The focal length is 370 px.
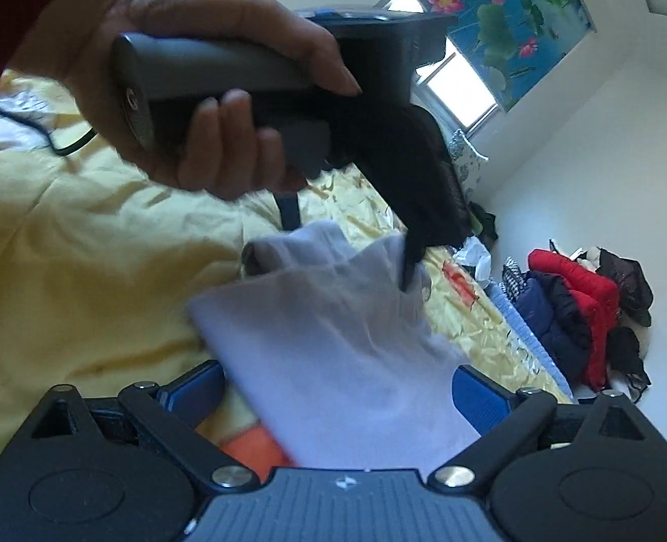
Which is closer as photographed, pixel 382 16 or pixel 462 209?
pixel 382 16

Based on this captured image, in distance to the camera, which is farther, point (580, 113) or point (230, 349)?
point (580, 113)

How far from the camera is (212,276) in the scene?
0.662 ft

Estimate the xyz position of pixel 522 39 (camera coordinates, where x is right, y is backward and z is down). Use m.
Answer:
(1.259, -1.977, -1.567)

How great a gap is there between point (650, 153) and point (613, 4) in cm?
129.9

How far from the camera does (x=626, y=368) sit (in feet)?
4.35

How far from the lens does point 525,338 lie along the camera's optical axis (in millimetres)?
788

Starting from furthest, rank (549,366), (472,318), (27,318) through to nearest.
1. (549,366)
2. (472,318)
3. (27,318)

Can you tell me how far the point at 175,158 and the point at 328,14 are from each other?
4.05 inches

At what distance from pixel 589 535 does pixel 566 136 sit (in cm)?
324.3

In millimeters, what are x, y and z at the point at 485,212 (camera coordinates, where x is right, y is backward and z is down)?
(1135, -2652, -438)

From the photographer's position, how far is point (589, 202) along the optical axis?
7.072 ft

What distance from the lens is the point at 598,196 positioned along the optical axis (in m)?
2.11

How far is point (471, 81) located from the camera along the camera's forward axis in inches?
86.31

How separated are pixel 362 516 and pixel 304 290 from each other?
0.18 meters

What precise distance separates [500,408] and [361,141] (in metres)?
0.16

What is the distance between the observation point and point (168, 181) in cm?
15.6

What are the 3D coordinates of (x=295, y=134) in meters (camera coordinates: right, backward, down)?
(-0.019, -0.178, -0.067)

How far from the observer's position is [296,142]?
0.600 feet

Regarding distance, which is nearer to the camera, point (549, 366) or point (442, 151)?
point (442, 151)

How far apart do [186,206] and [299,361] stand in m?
0.12

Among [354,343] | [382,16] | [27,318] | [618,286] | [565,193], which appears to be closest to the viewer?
[27,318]

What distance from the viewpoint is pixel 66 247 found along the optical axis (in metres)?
0.14
